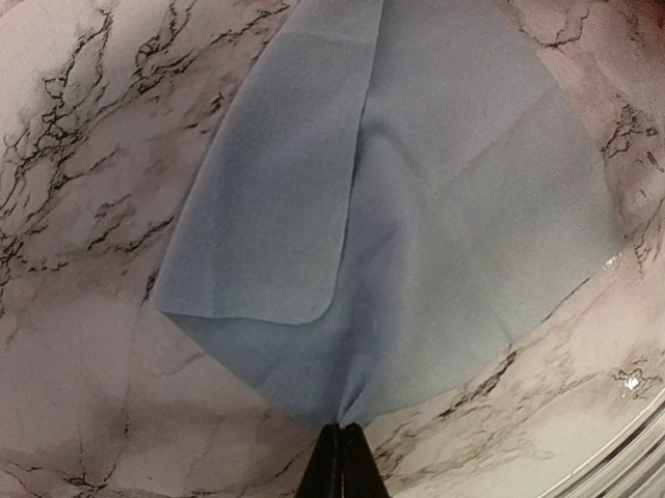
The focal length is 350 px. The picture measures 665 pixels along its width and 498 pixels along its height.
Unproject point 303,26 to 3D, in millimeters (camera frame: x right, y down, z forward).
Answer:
(-9, -60, 78)

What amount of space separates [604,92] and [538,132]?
0.036m

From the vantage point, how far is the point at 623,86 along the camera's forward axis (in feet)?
0.281

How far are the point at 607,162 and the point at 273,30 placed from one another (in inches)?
4.30

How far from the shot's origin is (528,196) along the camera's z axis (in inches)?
3.48

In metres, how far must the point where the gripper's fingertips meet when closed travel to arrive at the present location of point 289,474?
0.024

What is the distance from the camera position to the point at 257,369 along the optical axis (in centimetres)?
9.1

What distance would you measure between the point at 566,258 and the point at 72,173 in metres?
0.150

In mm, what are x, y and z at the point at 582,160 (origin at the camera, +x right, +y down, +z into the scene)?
(75, -30, 88)

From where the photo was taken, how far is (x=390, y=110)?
0.272 feet

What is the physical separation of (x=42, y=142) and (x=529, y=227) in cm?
14.9

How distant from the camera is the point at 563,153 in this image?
0.087m

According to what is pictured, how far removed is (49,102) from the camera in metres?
0.076

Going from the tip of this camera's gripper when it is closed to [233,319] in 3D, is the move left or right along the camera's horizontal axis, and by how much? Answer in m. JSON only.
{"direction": "left", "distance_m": 0.029}

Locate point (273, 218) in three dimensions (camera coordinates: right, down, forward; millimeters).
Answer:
(-16, -9, 85)

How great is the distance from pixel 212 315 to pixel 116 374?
0.131 ft

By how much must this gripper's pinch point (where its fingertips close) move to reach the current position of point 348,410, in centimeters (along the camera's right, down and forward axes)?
(0.2, -0.9, 0.0)

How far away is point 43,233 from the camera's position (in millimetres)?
81

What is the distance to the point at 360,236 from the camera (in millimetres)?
86

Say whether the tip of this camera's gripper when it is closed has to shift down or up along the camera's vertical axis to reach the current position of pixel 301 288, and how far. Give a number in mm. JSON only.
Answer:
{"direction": "up", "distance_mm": 45}

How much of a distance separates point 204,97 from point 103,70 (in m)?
0.036

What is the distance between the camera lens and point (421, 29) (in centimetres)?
8.1
